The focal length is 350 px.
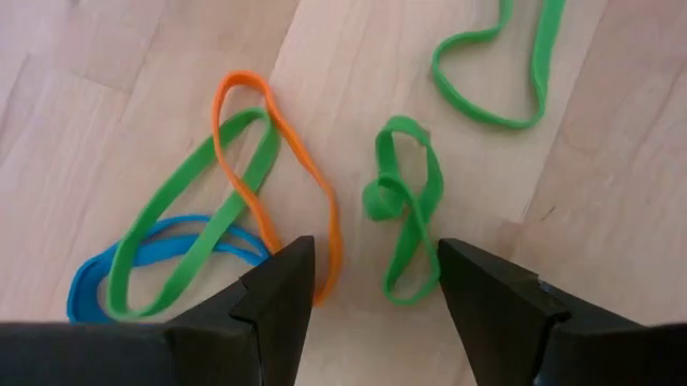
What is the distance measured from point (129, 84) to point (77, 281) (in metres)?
0.069

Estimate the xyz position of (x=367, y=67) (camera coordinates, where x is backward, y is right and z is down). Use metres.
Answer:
(-0.113, 0.007, -0.042)

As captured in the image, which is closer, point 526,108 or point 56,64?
point 526,108

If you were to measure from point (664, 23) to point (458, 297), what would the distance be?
10.3cm

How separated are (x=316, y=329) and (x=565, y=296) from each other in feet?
0.232

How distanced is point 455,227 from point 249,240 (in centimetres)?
6.5

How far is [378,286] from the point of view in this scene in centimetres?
10.8

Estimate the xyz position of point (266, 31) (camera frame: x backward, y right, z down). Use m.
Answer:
(-0.118, -0.027, -0.056)

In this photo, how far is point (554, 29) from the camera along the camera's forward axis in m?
0.107

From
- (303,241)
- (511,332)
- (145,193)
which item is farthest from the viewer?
(145,193)

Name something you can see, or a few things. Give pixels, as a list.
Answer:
- orange band (281, 161)
- twisted green band (405, 204)

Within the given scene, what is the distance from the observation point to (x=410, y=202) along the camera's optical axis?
104 millimetres

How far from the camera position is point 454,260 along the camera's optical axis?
0.094 metres

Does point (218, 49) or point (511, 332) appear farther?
point (218, 49)

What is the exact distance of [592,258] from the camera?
0.102 m

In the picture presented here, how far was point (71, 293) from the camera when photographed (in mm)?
111

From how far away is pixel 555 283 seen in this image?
0.335 feet

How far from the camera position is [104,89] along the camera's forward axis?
0.124 m
